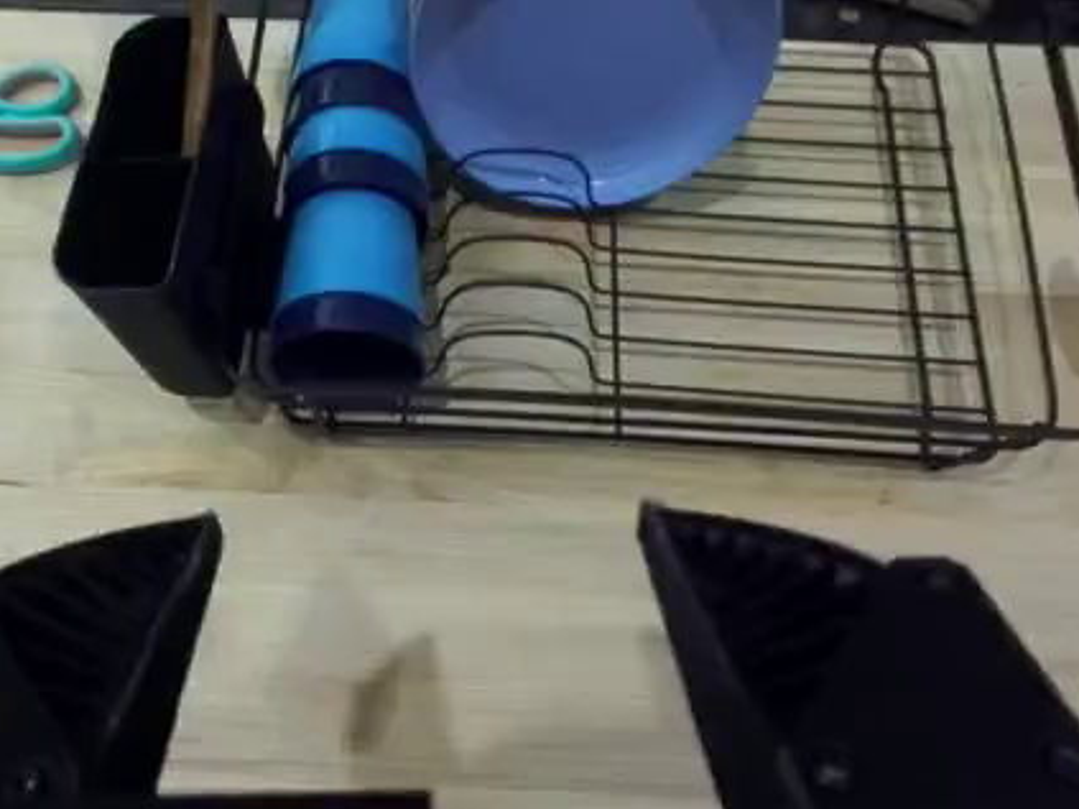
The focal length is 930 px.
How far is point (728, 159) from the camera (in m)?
0.556
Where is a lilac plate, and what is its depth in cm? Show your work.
Position in the image: (610, 88)
Edges: (419, 104), (756, 104)
Span in pixels = 756 - 419 = 337 px
True span ≈ 17.0 cm
Depth = focal length × true span / span in pixels = 930 × 17.0 / 337 = 46.9 cm
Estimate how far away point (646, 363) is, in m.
0.509
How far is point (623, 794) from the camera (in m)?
0.430
